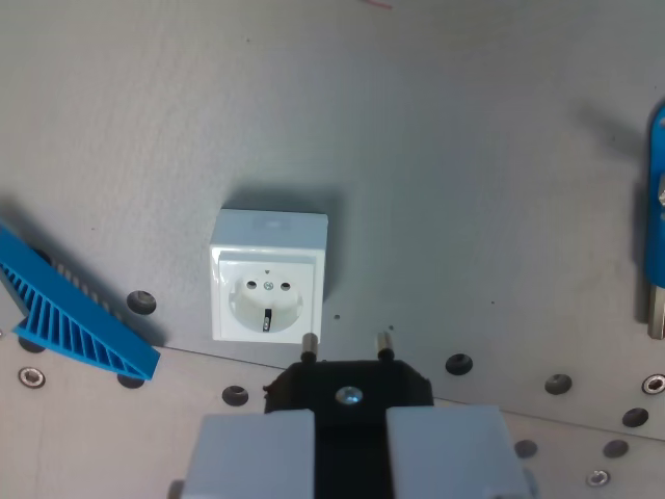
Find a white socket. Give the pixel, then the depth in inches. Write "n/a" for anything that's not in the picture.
(268, 279), 12.3 inches
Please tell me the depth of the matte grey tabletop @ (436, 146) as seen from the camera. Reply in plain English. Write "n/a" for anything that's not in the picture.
About 12.9 inches from the camera.
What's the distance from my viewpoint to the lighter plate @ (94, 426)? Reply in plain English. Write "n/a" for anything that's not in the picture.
It's roughly 16.3 inches from the lens.
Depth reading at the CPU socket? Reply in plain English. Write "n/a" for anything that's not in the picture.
n/a
